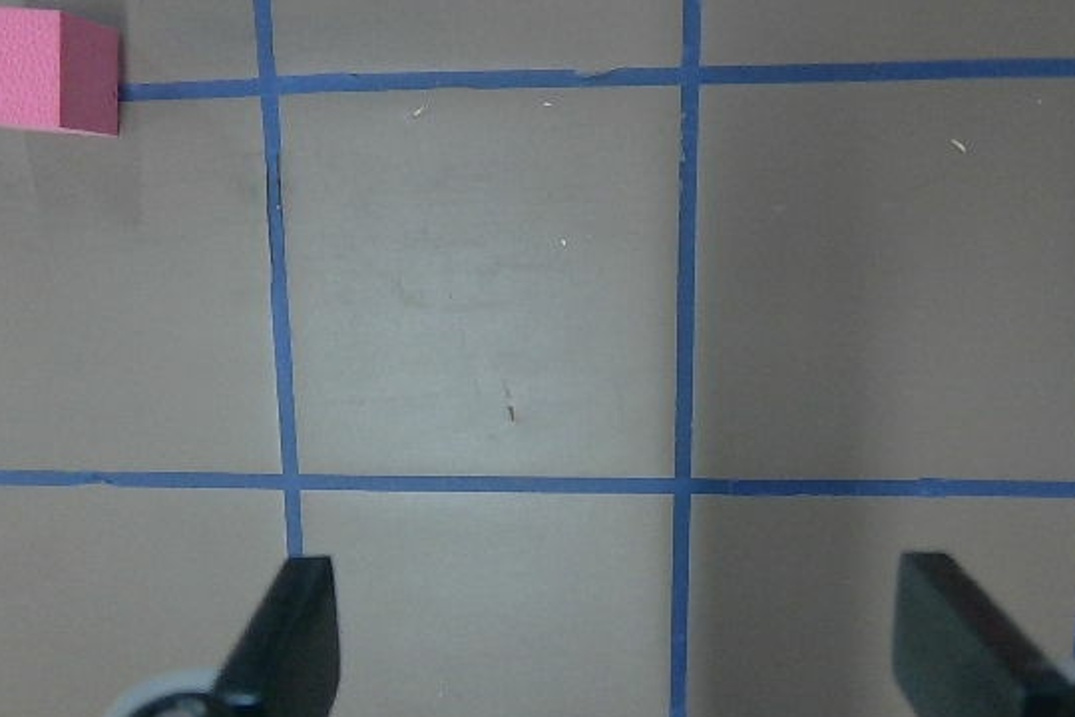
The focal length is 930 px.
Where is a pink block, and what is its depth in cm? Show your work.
Position in the image: (34, 68)
Opposite edges: (30, 127), (39, 10)
Apparent span = √((39 - 30)² + (127 - 10)²) = 117 px
Actual span ≈ 6.0 cm
Distance from the camera = focal length · actual span / apparent span = 930 · 6.0 / 117 = 47.7 cm
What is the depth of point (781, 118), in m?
0.517
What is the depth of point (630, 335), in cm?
54.4
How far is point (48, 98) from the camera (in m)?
0.485
